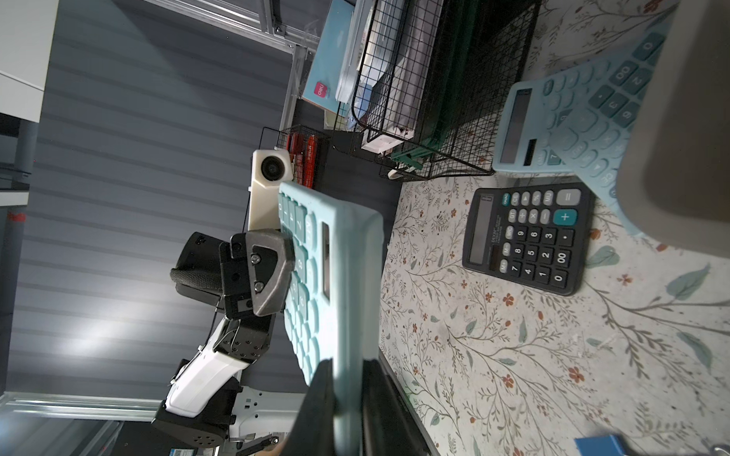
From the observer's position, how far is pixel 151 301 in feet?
2.420

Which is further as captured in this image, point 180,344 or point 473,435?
point 180,344

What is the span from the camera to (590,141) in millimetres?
282

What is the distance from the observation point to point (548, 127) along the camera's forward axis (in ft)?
1.116

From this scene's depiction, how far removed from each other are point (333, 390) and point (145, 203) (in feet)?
2.932

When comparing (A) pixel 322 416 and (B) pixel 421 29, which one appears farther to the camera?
(B) pixel 421 29

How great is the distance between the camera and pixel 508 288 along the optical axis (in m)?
0.384

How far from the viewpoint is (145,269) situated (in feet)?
2.379

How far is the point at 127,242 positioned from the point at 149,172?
19.6cm

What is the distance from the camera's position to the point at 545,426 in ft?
0.994

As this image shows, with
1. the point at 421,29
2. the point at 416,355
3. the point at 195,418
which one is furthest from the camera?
the point at 416,355

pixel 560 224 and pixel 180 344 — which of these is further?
pixel 180 344

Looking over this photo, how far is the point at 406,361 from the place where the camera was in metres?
0.602

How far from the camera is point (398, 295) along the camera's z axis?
0.707 metres

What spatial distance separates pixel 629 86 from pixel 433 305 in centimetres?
41.0

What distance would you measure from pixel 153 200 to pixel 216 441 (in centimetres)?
61.2

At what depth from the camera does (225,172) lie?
75.0 centimetres

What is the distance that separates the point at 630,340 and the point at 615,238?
0.090m

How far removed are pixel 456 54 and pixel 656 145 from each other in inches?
13.97

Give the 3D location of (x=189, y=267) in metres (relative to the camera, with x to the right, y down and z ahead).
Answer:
(-0.186, 0.039, 0.265)

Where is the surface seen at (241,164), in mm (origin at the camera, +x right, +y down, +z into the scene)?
(-372, -177, 759)

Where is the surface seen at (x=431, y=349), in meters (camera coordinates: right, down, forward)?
(0.128, 0.222, 0.524)

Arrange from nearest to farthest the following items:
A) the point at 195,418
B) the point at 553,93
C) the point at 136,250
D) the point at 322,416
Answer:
1. the point at 322,416
2. the point at 553,93
3. the point at 195,418
4. the point at 136,250
